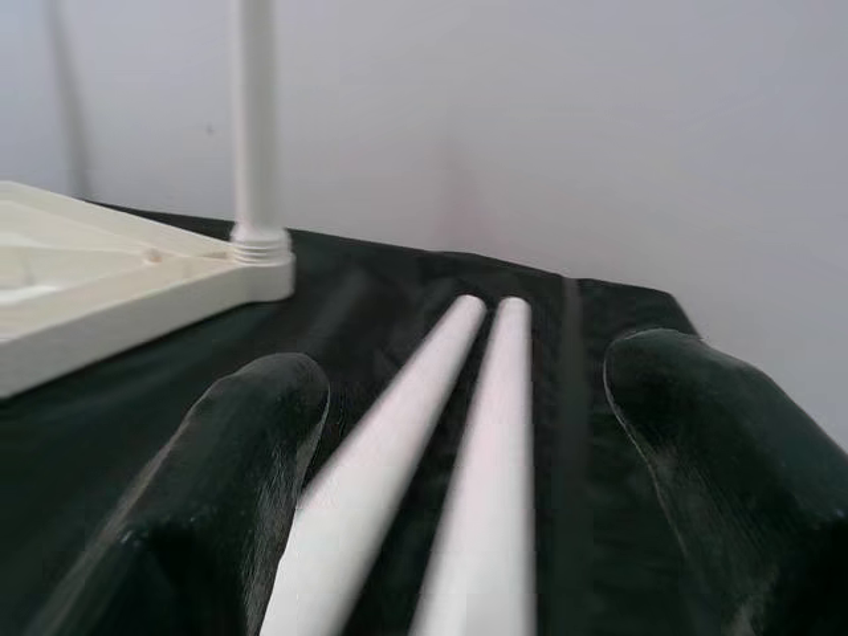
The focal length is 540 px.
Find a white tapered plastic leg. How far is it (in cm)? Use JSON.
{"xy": [349, 506], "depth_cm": 18.7}
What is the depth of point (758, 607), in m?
0.062
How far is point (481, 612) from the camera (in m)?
0.147
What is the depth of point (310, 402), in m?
0.089
